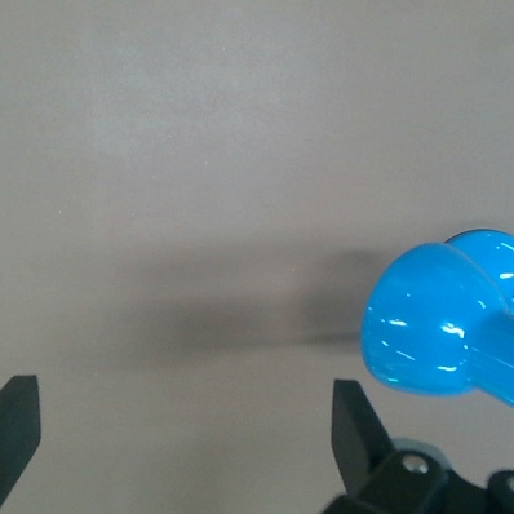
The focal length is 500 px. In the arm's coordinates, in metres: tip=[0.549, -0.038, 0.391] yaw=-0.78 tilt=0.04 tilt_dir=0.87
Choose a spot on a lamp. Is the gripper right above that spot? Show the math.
Lamp: pixel (448, 328)
Spot straight below the gripper: (212, 236)
Gap right in the image ≈ 0.156 m
Gap up in the image ≈ -0.031 m
Image right, in the arm's axes = (cos(yaw), sin(yaw)) = (cos(-0.78), sin(-0.78)) = (0.711, -0.703)
Image up, in the arm's axes = (-sin(yaw), cos(yaw)) = (0.703, 0.711)
Move = gap right × image right + gap up × image up = 0.156 × (0.711, -0.703) + (-0.031) × (0.703, 0.711) = (0.089, -0.132) m
New position = tip + move = (0.549, -0.038) + (0.089, -0.132) = (0.638, -0.170) m
Length of the move = √(0.089² + (-0.132)²) = 0.159 m
Lined up (within 0.02 m)? 0.159 ≥ 0.02, so no
